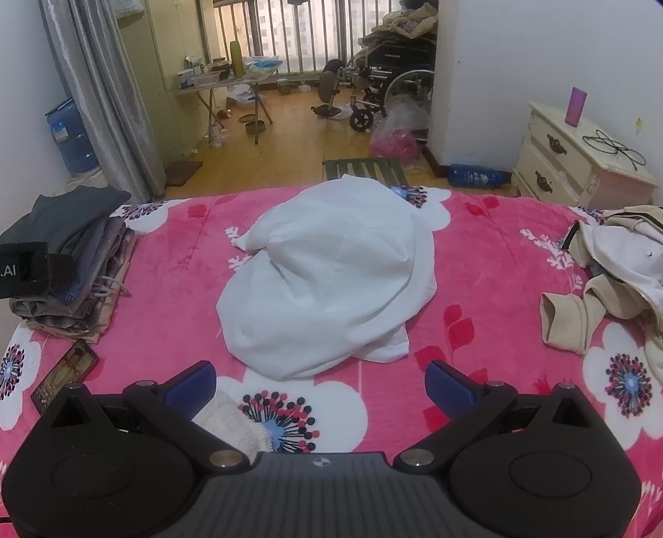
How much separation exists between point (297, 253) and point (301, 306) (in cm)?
6.9

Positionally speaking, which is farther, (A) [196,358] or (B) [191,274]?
(B) [191,274]

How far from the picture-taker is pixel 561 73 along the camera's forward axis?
1030mm

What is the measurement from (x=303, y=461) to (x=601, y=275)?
2.053ft

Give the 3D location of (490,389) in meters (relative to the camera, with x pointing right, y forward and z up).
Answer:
(0.048, 0.086, -0.036)

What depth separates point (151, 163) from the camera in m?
1.43

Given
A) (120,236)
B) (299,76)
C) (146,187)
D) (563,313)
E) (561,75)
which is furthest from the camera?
(299,76)

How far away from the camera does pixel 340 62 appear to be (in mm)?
1846

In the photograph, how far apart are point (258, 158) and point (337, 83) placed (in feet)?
2.23

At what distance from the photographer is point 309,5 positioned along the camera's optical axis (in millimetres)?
2123

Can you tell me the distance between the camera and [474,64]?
3.695 ft

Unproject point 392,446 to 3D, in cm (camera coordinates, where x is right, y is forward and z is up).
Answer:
(7.4, 34.5, -20.9)

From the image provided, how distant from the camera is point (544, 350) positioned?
1.353 ft

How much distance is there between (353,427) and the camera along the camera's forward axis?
1.189 ft

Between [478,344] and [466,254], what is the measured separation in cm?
17.7

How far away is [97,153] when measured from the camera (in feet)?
3.68

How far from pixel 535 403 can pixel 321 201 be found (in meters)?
0.55

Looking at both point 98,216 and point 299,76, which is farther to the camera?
point 299,76

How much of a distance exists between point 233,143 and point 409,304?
186.5cm

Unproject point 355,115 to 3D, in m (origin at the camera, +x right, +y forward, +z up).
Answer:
(0.152, 1.893, 0.958)

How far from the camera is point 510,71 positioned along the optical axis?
1106 millimetres

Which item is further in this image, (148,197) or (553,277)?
(148,197)

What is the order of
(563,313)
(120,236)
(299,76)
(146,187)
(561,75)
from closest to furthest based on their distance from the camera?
(563,313)
(120,236)
(561,75)
(146,187)
(299,76)
